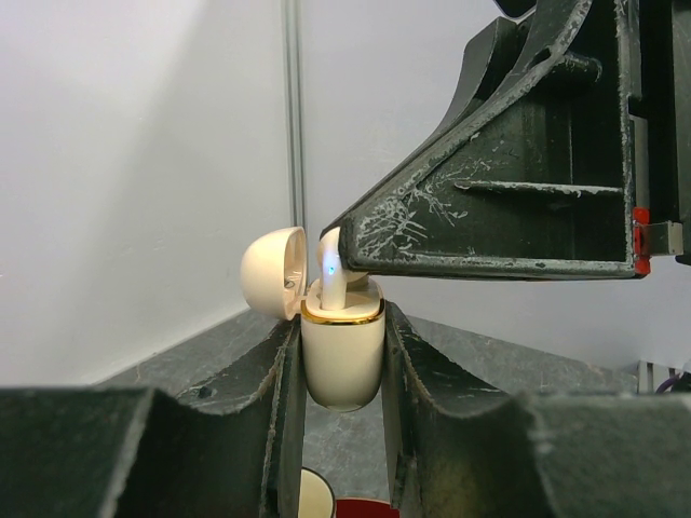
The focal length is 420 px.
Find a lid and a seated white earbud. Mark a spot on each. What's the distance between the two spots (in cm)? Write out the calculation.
Lid: pixel (274, 261), depth ≈ 10.4 cm
Seated white earbud: pixel (341, 308), depth ≈ 10.8 cm
Gap in the image plane ≈ 2.0 cm
Depth gap = 10.8 − 10.4 = 0.4 cm
Total distance = √(gap in the image plane² + depth gap²) = √(2.0² + 0.4²) = 2.0 cm
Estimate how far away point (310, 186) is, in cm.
98.5
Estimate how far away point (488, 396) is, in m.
0.073
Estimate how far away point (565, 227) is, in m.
0.125
